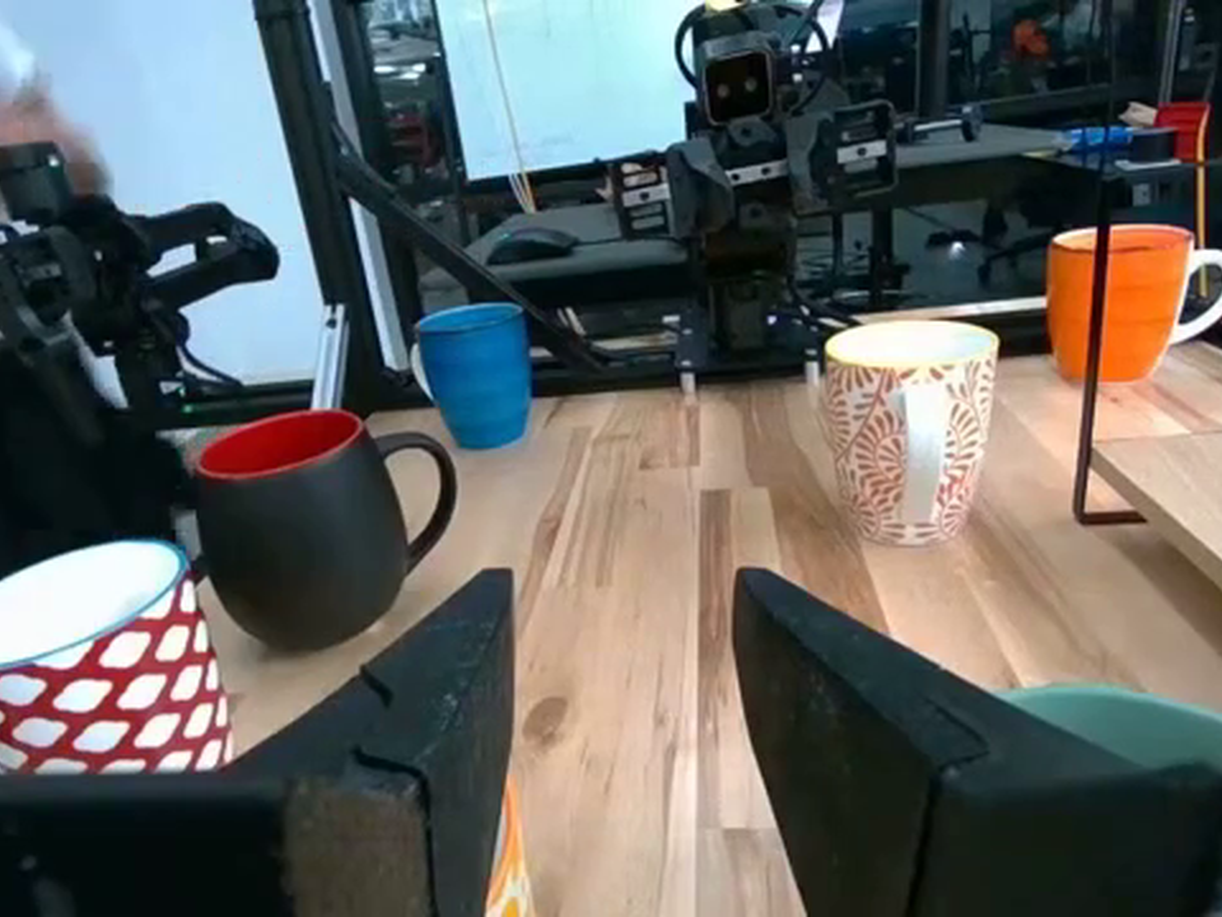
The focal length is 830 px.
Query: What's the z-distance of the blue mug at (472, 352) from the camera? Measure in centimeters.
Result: The camera is 64.8 cm from the blue mug at (472, 352).
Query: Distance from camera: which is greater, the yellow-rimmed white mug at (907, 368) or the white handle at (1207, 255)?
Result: That's the white handle.
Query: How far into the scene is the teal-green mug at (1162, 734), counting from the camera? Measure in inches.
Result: 7.5 in, roughly.
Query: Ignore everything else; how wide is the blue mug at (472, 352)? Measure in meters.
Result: 0.094 m
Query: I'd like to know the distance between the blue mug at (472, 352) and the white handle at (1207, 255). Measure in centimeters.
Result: That's roughly 53.2 cm.
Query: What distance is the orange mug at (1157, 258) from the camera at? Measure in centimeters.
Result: Close to 56.3 cm.
